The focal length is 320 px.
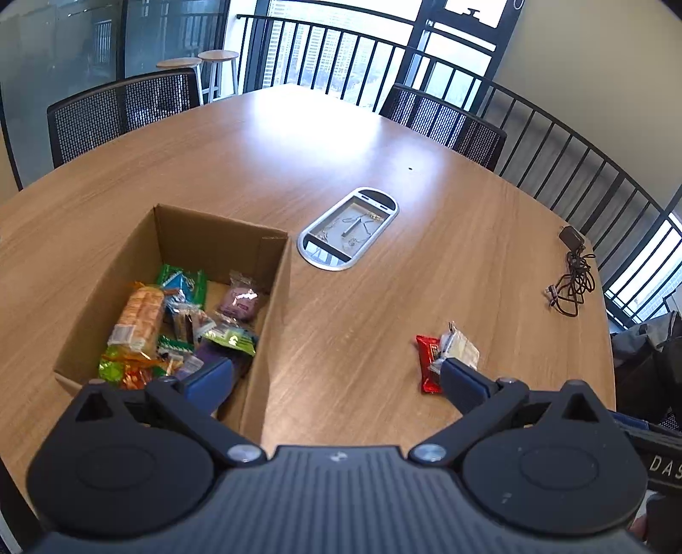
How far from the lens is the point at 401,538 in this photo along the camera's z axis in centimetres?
3.8

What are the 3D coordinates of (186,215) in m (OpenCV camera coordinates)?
(-0.152, -0.071, 0.294)

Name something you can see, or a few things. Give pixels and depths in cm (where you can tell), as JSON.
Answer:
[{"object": "open cardboard box", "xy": [222, 225], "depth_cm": 30.1}, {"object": "red bar", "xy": [427, 362], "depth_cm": 35.2}, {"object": "silver oval cable hatch", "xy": [350, 230]}]

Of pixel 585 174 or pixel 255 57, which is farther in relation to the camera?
pixel 255 57

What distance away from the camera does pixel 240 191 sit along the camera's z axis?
19.64 inches

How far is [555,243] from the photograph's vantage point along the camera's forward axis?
67.7 centimetres

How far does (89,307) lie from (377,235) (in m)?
0.414

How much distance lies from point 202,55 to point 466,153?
1770 mm

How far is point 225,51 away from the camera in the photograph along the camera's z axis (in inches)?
64.60

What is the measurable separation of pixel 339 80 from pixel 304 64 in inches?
11.08

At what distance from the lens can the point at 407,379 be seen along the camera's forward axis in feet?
1.136

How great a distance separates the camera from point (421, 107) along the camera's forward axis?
968mm

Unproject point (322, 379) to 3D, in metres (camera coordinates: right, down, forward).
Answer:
(-0.014, 0.098, 0.323)

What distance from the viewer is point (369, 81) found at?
161.0cm

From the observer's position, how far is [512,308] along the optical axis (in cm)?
46.9

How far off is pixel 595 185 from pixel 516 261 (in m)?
1.308

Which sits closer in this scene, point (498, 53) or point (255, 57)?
point (498, 53)

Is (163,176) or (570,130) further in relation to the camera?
(570,130)
